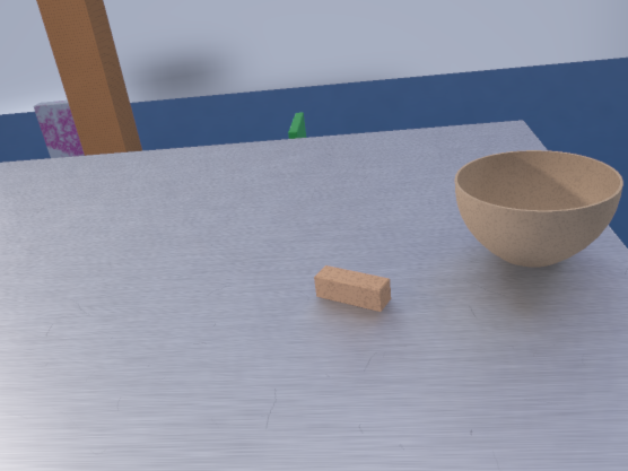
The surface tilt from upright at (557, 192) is 26 deg.
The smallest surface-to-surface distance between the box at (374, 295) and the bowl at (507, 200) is 7.4 centimeters.
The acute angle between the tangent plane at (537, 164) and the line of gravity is 6 deg.
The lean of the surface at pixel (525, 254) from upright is 35 deg.
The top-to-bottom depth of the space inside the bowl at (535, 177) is 6.0 centimeters.
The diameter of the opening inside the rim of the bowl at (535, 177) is 11.2 centimeters.
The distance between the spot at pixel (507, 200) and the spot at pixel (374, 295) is 16.5 centimeters.
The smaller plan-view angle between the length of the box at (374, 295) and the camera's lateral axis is 31 deg.
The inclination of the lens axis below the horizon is 27 deg.
